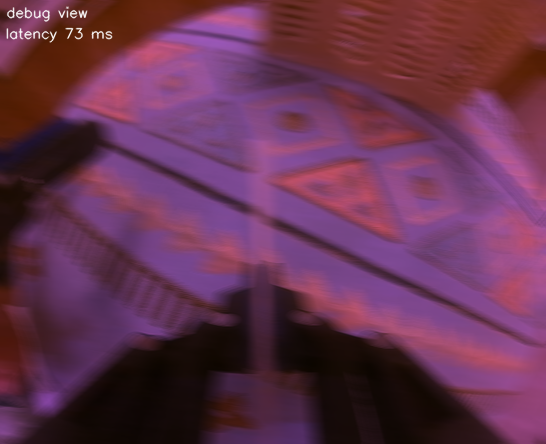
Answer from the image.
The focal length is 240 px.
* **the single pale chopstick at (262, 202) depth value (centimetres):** 14
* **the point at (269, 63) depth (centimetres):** 16
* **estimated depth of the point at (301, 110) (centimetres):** 15
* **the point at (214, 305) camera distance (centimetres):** 13
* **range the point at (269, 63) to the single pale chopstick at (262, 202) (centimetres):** 11
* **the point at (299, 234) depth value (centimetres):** 14
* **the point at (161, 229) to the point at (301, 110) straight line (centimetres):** 12
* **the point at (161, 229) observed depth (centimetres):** 14
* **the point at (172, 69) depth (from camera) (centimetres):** 16
